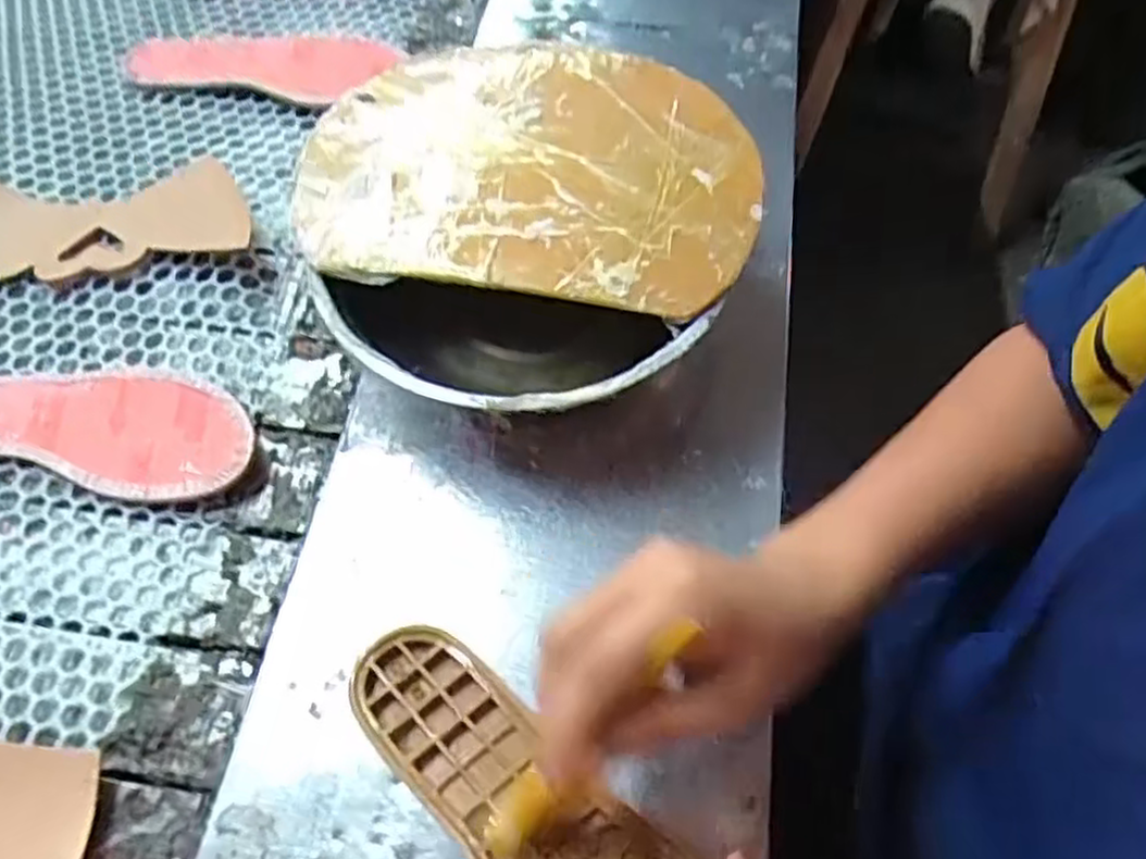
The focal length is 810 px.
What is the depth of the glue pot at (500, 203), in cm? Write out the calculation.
Endpoints: (304, 147), (764, 203)
Physical size ≈ 25.8 cm
Size in pixels = sqrt((764 - 304)^2 + (203 - 147)^2) = 463 px
Depth = focal length * physical size / size in pixels = 810 * 25.8 / 463 = 45.1 cm
